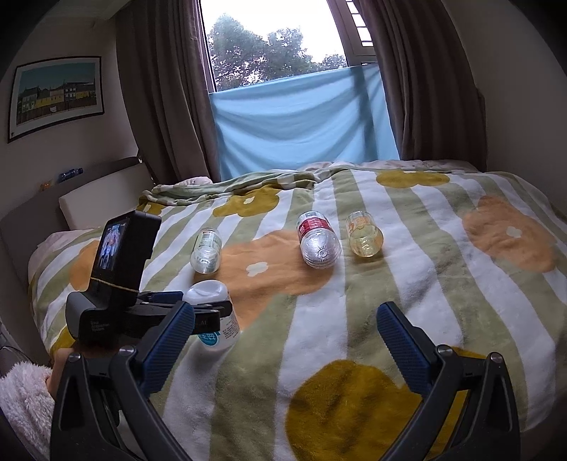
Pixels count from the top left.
Give me the depth of point (113,192). Measure in millimetres. Tell me briefly.
I'd say 914 mm.

Point (387,154) closer than point (160,207)? Reply YES or NO.
NO

How much further from the lens than point (422,318) is point (330,78)? Measure in millimetres. Tell me briefly.
763 mm.

Is point (201,83) more distant from the camera than 700 mm? Reply YES or NO.
YES

How far does point (313,140) lie from the point of view of this shot? Measure in millimetres. Tell me briefly.
Depth: 1172 mm.

what's the real distance point (313,140) to point (330,78)
Measure in millimetres. Tell me briefly.
~413 mm

Between point (387,154) and point (160,207), what's the distance? Measure in millimetres. Tell me briefly.
Best guess: 1269 mm.

